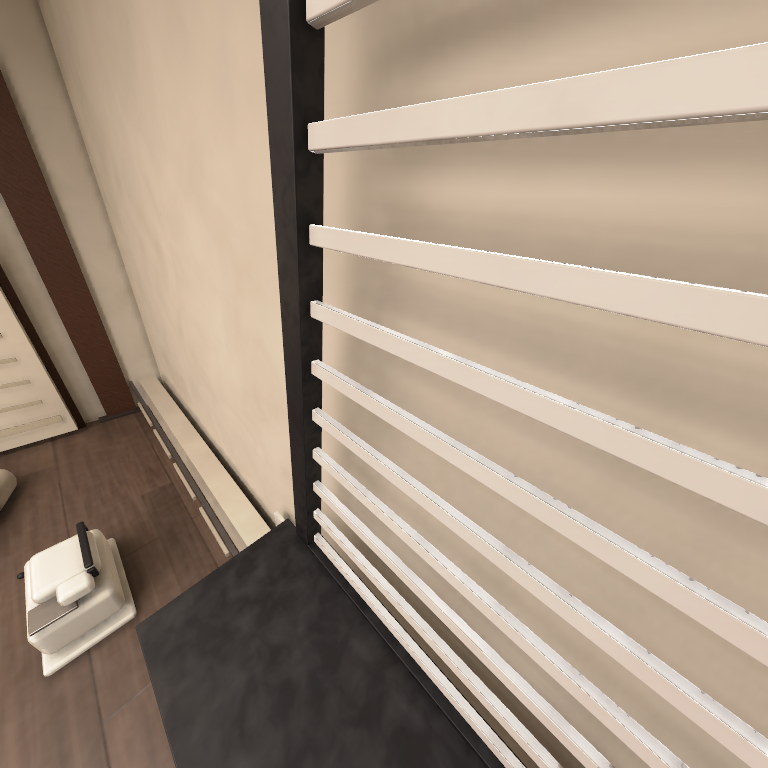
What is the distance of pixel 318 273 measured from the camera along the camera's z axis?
1.201ft

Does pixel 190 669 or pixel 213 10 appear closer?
pixel 190 669

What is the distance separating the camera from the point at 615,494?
0.317 meters

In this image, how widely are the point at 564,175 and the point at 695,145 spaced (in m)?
0.086

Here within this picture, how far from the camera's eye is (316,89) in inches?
10.92

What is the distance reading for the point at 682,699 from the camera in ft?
0.672

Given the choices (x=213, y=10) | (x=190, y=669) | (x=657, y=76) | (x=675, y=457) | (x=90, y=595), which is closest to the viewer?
(x=657, y=76)

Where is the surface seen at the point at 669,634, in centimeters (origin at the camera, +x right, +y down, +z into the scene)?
(34.1, 29.9, 32.4)

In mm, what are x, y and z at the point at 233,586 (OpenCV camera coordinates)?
(-313, 421, 565)

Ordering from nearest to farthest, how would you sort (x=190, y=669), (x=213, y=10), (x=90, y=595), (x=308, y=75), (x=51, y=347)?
(x=308, y=75), (x=190, y=669), (x=213, y=10), (x=90, y=595), (x=51, y=347)

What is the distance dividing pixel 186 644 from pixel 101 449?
212.8cm

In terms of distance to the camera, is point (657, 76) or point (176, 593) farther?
point (176, 593)

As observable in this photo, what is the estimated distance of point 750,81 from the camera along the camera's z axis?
11.3cm

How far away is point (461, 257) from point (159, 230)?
4.817 ft

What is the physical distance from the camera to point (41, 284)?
1.651m

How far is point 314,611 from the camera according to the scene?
1.787 ft

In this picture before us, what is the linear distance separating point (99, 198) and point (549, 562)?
108.99 inches

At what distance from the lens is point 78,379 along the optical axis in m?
1.943

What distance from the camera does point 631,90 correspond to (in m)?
0.134

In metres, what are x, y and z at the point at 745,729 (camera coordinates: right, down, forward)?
(0.253, 0.242, 0.190)

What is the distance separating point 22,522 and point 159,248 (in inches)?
63.48

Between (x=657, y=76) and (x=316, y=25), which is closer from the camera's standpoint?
(x=657, y=76)

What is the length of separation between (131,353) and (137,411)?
0.489m
